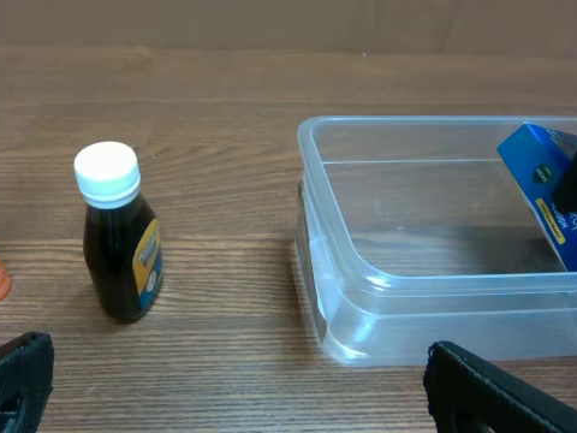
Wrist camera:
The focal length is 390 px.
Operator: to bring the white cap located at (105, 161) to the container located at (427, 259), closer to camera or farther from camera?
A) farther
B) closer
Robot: A)
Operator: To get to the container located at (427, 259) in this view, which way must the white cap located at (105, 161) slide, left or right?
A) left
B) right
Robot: B)
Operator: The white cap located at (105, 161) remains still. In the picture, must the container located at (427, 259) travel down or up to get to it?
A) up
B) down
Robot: A)
